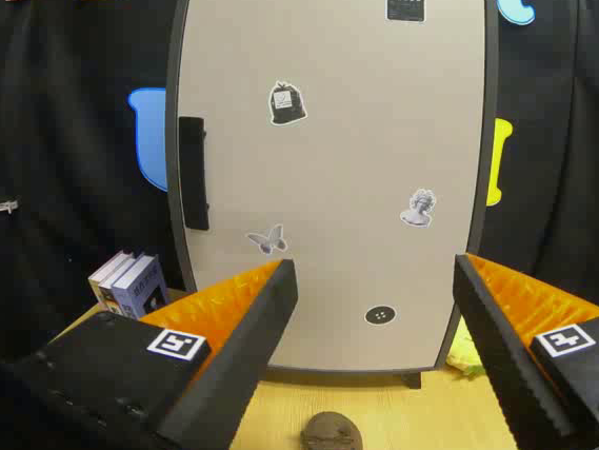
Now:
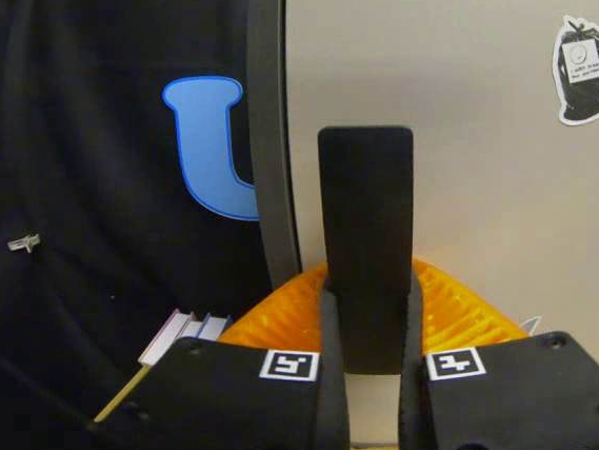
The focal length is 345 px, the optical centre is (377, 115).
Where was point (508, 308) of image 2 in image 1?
[261, 210]
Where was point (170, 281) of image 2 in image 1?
[114, 238]
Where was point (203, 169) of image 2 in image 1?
[151, 157]
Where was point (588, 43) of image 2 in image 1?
[286, 92]
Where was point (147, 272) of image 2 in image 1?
[100, 233]
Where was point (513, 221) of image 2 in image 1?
[253, 162]
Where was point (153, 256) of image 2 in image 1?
[106, 220]
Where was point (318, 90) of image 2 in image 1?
[184, 104]
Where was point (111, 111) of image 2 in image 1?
[88, 107]
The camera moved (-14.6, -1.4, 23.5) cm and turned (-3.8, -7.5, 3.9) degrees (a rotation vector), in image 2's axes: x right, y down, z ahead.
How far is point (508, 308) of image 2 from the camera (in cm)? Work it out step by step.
Match in image 1: (261, 210)
Lens distortion: too large to triangulate
Depth: about 15.0 cm
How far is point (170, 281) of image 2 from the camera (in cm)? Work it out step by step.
Match in image 1: (114, 238)
Lens distortion: too large to triangulate
Depth: about 55.0 cm
